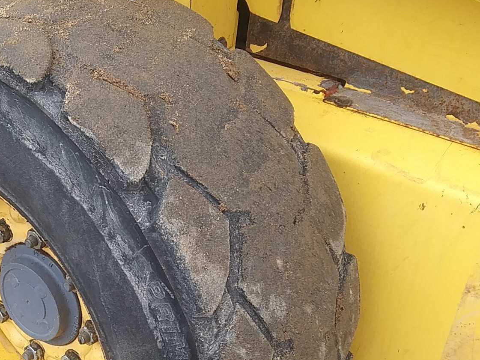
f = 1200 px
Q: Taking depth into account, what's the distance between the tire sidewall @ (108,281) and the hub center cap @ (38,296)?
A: Looks like 0.23 m.
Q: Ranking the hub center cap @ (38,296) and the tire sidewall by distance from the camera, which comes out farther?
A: That would be the hub center cap.
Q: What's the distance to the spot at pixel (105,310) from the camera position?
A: Somewhere near 1.29 m.
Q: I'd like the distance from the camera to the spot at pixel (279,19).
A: The depth is 1.48 m.
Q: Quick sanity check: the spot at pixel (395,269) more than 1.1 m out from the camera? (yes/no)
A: Yes.
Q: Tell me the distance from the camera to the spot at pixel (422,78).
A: Maybe 1.40 m.
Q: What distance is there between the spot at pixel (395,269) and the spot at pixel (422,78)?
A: Straight line: 0.23 m.
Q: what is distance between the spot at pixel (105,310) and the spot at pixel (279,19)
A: About 0.45 m.
